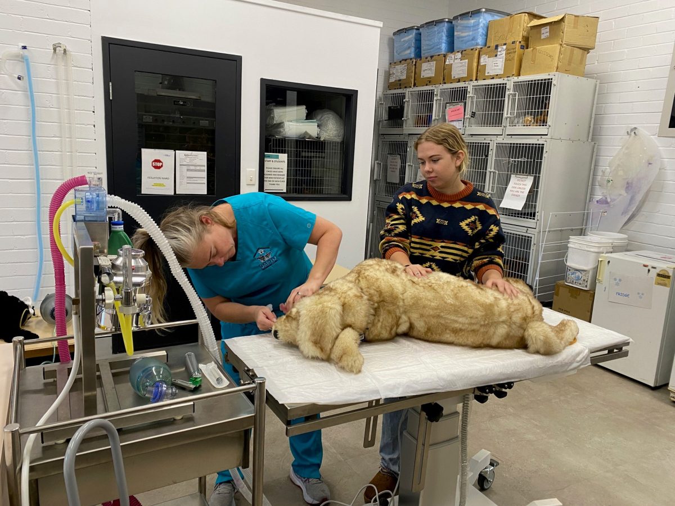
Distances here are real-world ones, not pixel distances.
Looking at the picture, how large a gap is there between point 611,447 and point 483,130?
2409 millimetres

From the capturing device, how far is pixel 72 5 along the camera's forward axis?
2725mm

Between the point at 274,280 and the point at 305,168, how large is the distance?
2050 mm

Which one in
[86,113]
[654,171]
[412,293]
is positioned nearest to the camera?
[412,293]

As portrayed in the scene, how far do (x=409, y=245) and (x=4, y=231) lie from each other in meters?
2.43

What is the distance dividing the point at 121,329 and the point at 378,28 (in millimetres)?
3253

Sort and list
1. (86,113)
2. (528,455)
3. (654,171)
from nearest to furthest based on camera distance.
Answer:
(528,455)
(86,113)
(654,171)

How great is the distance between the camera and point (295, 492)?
203cm

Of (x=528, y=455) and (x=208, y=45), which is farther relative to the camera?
(x=208, y=45)

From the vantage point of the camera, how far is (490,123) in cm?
385

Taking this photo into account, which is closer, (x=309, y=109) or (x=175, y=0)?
(x=175, y=0)

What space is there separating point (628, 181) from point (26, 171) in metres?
4.01

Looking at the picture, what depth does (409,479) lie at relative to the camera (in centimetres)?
149

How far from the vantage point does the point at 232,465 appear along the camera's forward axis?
1049 millimetres

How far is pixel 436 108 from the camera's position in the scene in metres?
4.23

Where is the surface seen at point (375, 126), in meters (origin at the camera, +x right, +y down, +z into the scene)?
(0.40, -1.33, 5.04)

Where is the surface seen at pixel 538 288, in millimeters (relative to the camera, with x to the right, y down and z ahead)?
(1543, 270, 3691)

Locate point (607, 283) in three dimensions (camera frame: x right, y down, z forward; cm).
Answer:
(180, 20, 321)

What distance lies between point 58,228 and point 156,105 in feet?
7.59

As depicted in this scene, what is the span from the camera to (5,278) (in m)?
2.88

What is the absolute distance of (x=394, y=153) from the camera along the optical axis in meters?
4.92

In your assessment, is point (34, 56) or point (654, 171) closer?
point (34, 56)

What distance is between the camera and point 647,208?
3.54m
